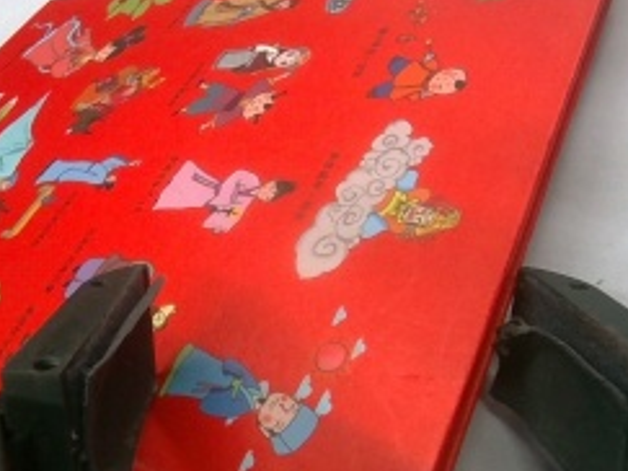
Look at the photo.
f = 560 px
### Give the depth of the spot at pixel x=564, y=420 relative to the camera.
around 78 mm

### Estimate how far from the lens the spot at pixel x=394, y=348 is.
around 84 mm

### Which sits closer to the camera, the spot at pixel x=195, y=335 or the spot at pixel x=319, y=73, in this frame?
the spot at pixel x=195, y=335

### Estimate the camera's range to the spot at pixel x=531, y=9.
around 136 mm

